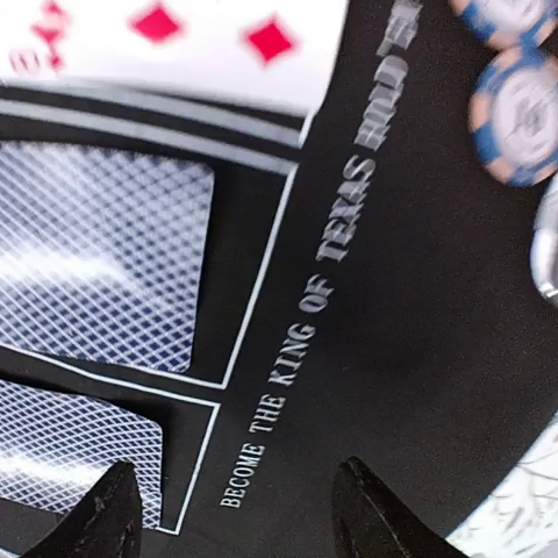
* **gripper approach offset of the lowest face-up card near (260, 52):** 3.3 cm
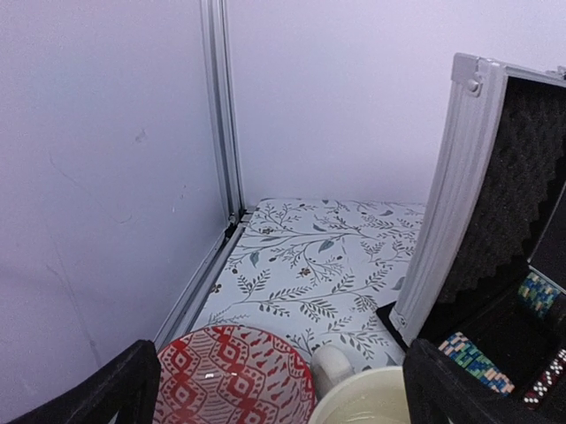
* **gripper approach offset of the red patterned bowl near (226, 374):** 7.4 cm
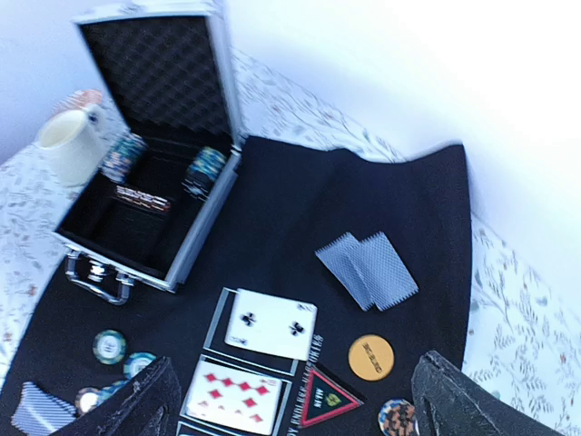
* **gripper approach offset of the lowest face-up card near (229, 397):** 10.2 cm
